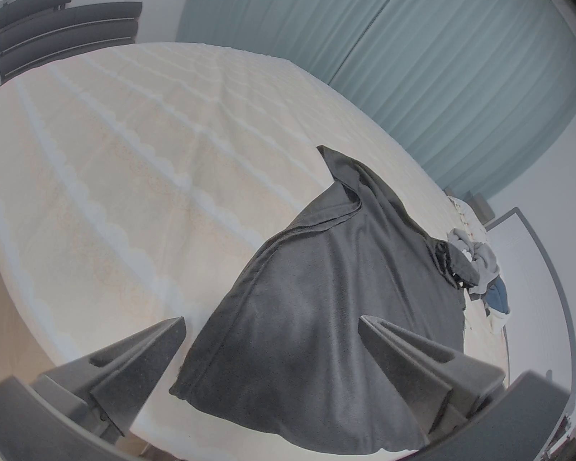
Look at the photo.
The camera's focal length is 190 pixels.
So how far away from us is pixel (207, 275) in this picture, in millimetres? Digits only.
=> 120
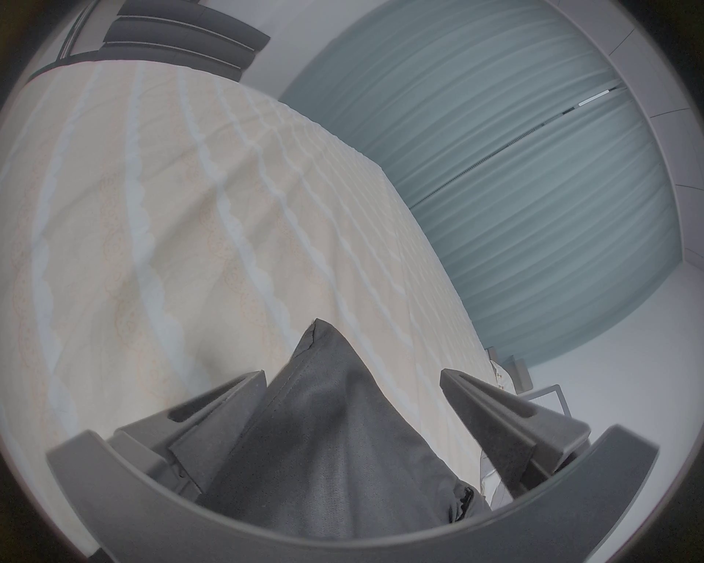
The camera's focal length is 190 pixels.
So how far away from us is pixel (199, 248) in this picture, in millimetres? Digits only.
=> 111
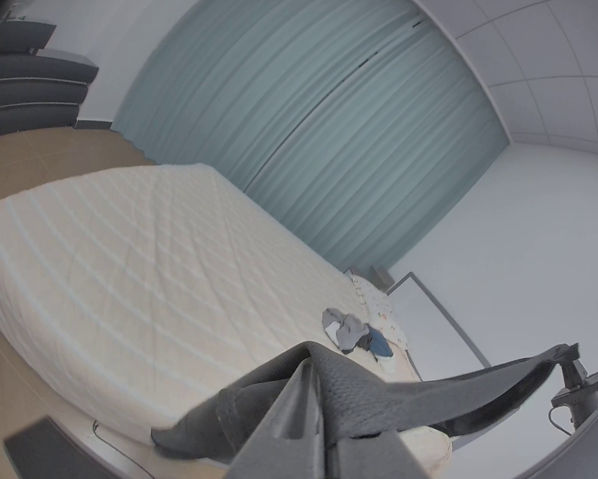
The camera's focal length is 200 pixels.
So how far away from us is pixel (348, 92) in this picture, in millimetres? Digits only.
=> 1468
